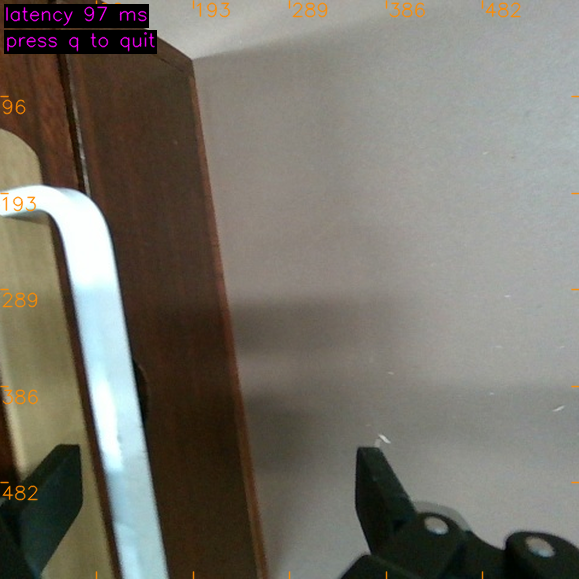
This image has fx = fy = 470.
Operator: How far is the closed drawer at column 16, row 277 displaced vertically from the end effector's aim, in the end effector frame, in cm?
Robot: Just 6.9 centimetres up.
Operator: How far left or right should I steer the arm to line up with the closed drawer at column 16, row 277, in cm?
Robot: Looks like 6.5 centimetres left.
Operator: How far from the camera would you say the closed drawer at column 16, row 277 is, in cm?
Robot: It's roughly 15.1 centimetres from the lens.
